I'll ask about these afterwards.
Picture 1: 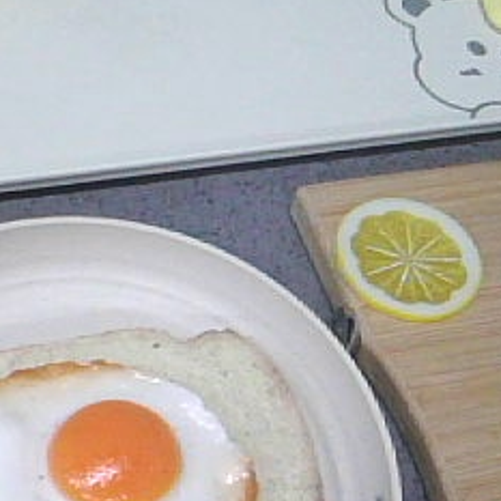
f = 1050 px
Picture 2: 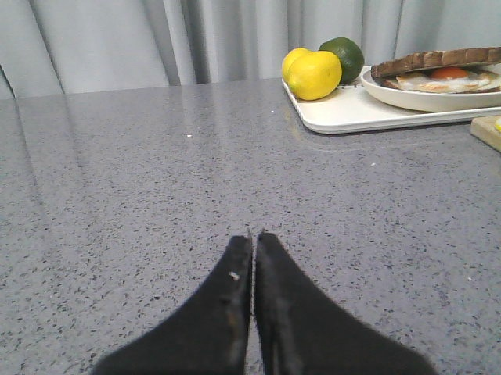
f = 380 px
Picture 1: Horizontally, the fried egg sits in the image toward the left.
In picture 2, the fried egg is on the right.
